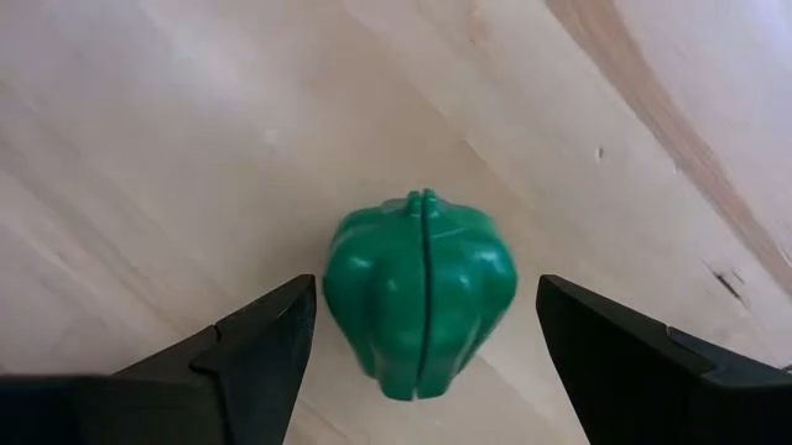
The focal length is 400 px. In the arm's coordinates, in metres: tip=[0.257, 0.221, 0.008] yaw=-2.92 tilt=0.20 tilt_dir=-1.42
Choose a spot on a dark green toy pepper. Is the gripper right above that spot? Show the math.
Dark green toy pepper: at (422, 276)
Going straight down, the gripper lands at: (435, 295)
Gap right in the picture ≈ -0.005 m
Gap up in the picture ≈ 0.010 m
Picture right, in the arm's axes = (cos(yaw), sin(yaw)) = (cos(-2.92), sin(-2.92)) = (-0.976, -0.220)
Picture up, in the arm's axes = (-sin(yaw), cos(yaw)) = (0.220, -0.976)
Move = gap right · picture right + gap up · picture up = -0.005 · (-0.976, -0.220) + 0.010 · (0.220, -0.976) = (0.007, -0.009) m
Target = tip + move = (0.257, 0.221) + (0.007, -0.009) = (0.264, 0.212) m
Distance to move = √(0.007² + (-0.009)²) = 0.011 m
Lined up (within 0.02 m)? 0.011 < 0.02, so yes
